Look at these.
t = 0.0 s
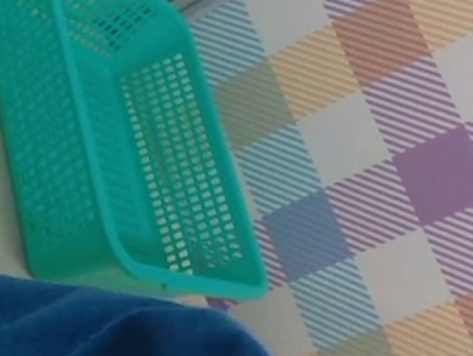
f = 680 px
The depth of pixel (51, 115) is 21 in.
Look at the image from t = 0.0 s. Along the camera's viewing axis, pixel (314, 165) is 32 in out.
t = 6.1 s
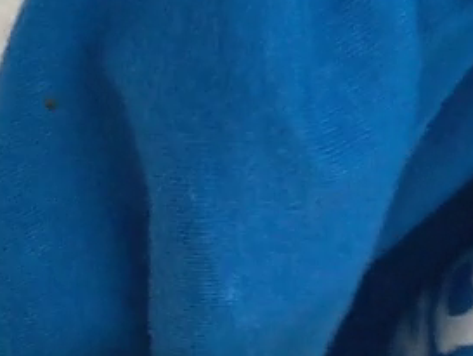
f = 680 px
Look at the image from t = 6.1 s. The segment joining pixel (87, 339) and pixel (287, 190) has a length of 2 in.
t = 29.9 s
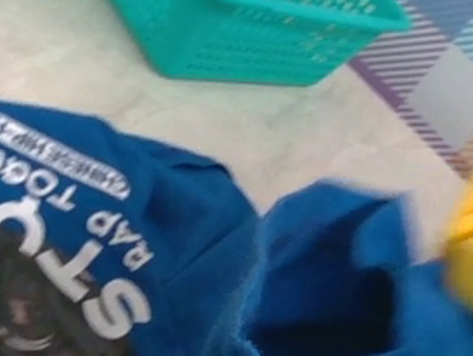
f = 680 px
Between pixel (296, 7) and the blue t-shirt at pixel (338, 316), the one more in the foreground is the blue t-shirt at pixel (338, 316).
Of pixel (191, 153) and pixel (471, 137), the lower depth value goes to pixel (191, 153).
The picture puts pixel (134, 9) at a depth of 22 in.
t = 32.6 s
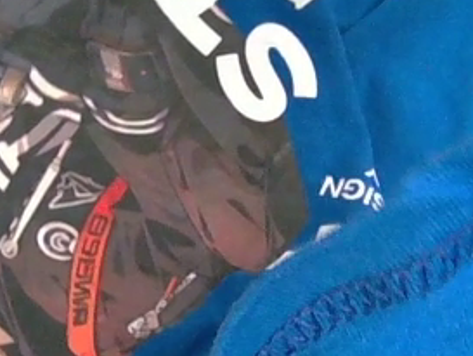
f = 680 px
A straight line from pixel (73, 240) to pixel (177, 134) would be 2 in long.
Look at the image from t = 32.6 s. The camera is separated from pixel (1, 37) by 7 in.
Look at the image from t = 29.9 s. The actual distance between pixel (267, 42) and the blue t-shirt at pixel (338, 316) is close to 16 in.
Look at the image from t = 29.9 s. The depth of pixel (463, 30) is 29 in.
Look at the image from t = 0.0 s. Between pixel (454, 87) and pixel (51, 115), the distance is 18 in.
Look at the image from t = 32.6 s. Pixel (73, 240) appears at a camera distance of 7 in.
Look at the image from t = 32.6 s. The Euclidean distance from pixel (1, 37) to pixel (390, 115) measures 5 in.
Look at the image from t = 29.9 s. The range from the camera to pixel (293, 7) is 20 in.
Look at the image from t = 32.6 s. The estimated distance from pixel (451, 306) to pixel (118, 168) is 5 in.
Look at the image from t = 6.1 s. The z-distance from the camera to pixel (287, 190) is 3 in.
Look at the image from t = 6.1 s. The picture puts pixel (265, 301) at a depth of 4 in.
